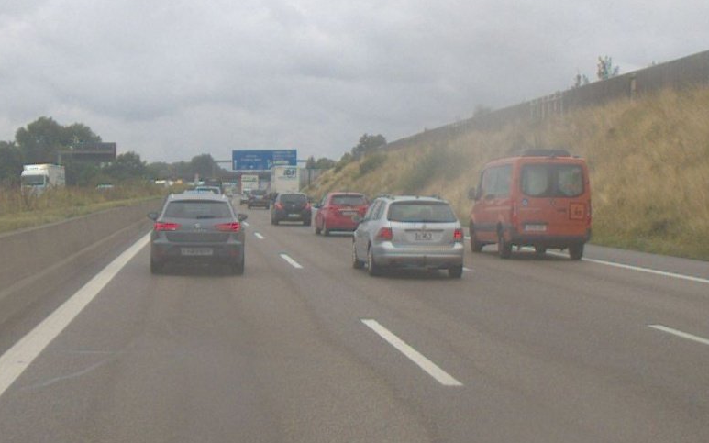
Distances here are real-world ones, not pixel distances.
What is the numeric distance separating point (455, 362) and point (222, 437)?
4907 millimetres

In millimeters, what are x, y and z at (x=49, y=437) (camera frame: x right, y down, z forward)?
(-1899, 1283, 9156)

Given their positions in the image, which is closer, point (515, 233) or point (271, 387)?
point (271, 387)

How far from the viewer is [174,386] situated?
11673mm

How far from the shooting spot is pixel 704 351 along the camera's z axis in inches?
594

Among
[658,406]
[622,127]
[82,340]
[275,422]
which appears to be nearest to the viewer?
[275,422]

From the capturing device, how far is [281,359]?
538 inches

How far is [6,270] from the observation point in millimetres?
17298

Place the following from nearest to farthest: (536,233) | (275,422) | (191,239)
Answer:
(275,422) < (191,239) < (536,233)

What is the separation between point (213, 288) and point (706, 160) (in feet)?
129

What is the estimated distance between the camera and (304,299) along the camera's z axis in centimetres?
2127

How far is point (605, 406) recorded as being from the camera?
36.3ft

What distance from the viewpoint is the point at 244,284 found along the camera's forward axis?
81.0ft

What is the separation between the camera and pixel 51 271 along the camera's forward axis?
22.2 metres

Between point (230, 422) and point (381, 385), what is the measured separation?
91.3 inches

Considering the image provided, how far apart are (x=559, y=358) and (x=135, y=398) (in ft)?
16.3

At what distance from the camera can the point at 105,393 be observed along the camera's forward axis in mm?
11131

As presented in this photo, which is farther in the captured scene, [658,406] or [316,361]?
[316,361]

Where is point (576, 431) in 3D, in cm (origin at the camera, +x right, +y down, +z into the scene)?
(144, 131, 990)

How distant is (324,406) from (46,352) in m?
4.08

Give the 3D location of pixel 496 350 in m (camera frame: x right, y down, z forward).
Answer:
(1.39, 1.22, 14.80)

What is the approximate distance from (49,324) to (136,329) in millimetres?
1080

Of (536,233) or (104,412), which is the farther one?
(536,233)
